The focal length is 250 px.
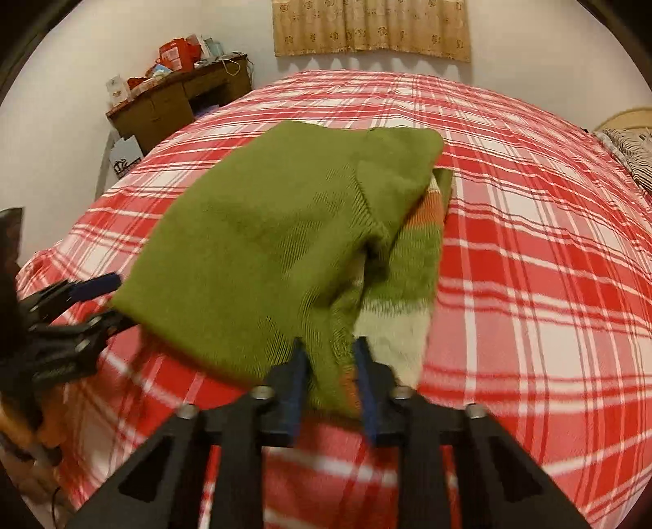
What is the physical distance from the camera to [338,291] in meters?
0.124

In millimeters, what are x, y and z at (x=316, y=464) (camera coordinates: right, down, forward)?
(-5, 88, 95)

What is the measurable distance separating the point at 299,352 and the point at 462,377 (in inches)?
3.41

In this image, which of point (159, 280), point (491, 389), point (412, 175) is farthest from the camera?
point (412, 175)

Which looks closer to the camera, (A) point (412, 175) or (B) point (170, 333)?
(B) point (170, 333)

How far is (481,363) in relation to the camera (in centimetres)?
11.3

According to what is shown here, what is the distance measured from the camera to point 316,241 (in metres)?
0.132

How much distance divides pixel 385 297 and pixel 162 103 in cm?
170.1

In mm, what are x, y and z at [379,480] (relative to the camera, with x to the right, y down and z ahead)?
(24, 94, 86)

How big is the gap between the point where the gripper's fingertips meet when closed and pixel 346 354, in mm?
19

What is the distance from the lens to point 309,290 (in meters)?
0.119

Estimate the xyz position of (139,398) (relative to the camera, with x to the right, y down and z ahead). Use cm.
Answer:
(-12.3, 7.8, 11.4)

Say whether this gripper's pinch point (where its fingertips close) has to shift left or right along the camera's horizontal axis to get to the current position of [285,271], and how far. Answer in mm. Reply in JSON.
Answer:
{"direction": "left", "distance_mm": 23}

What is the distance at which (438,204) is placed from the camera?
150 millimetres

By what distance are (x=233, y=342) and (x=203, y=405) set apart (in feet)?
0.144

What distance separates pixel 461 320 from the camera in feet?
0.432

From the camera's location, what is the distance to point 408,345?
0.115 m

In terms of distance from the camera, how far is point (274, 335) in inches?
4.65

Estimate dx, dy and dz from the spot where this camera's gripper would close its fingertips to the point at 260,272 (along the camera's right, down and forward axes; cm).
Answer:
(-3.7, -4.0, 0.1)

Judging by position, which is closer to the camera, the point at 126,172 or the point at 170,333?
the point at 170,333

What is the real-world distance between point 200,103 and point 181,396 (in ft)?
6.925

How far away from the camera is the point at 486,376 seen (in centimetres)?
10.8

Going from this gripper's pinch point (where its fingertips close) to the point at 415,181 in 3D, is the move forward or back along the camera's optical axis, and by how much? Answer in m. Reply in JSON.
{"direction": "forward", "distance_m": 0.023}

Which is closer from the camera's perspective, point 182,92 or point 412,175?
point 412,175

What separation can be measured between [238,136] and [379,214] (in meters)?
0.337

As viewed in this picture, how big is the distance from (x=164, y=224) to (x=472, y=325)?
0.688 ft

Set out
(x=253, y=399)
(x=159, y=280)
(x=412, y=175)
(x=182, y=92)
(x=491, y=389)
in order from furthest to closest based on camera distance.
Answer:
(x=182, y=92) > (x=412, y=175) > (x=159, y=280) > (x=491, y=389) > (x=253, y=399)
